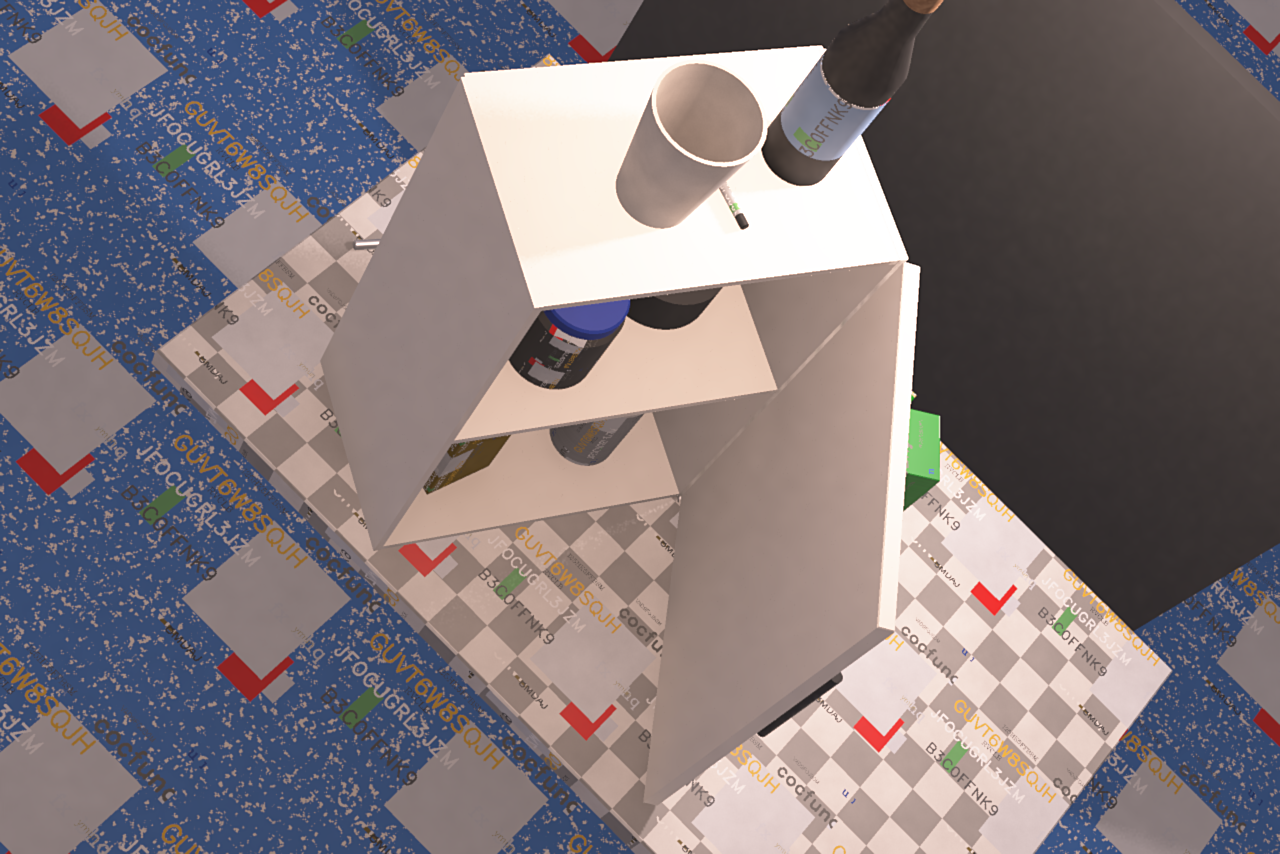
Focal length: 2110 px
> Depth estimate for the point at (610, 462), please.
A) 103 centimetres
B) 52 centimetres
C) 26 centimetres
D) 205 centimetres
D) 205 centimetres
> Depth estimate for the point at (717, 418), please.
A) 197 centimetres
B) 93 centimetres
A) 197 centimetres
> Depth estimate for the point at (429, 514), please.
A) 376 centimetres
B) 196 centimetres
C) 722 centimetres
B) 196 centimetres
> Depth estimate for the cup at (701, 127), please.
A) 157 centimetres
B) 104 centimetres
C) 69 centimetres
A) 157 centimetres
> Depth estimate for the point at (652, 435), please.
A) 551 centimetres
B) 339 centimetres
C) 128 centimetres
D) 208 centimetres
D) 208 centimetres
